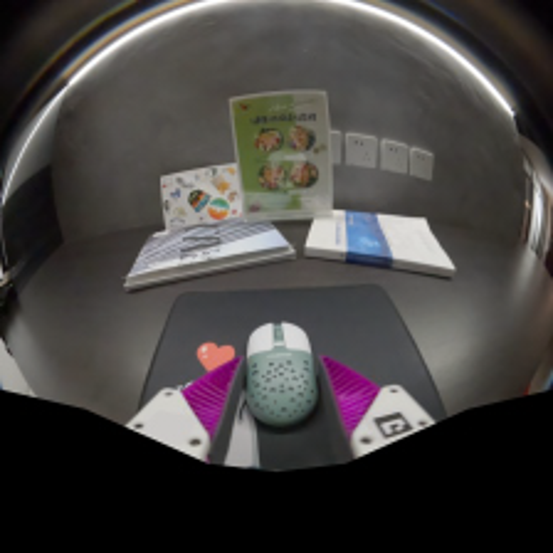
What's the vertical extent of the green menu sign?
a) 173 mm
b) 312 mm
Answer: b
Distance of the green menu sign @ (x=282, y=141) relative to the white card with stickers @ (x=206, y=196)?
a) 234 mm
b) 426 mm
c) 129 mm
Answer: a
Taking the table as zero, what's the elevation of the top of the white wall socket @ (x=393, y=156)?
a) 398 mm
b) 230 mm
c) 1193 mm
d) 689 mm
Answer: b
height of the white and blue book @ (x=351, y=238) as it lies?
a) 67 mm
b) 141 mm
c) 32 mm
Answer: c
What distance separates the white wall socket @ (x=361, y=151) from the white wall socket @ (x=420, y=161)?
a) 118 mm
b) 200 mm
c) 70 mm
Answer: b
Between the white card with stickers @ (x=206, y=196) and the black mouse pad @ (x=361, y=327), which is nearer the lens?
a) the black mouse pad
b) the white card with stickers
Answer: a
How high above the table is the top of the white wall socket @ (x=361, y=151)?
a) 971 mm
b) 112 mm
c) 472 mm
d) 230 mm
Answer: d
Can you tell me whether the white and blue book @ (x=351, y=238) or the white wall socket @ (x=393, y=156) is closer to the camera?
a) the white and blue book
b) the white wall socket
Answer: a
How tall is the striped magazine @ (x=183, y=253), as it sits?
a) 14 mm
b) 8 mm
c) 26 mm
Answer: c
